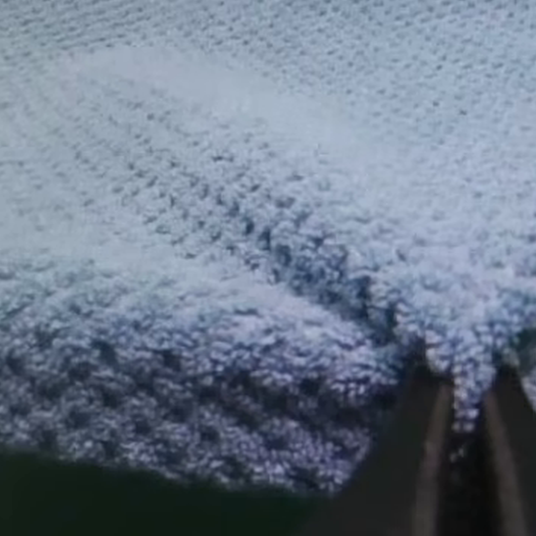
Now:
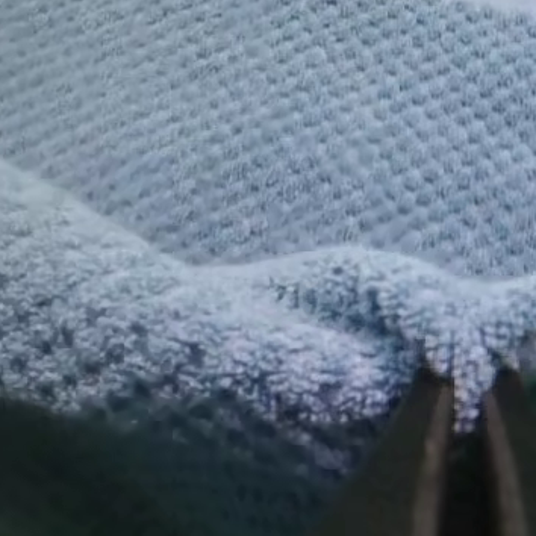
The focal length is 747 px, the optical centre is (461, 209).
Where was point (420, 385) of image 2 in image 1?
on the gripper
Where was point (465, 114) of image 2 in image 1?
out of view
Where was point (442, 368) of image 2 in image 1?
moved
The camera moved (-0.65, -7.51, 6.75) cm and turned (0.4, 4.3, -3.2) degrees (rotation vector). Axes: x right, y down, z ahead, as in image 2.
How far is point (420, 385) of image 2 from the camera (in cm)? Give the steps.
Match in image 1: it moves with the camera, so can't triangulate
Estimated depth ≈ 11.0 cm
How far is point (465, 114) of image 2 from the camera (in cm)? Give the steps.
Match in image 1: out of view, so can't triangulate
Estimated depth ≈ 25.6 cm
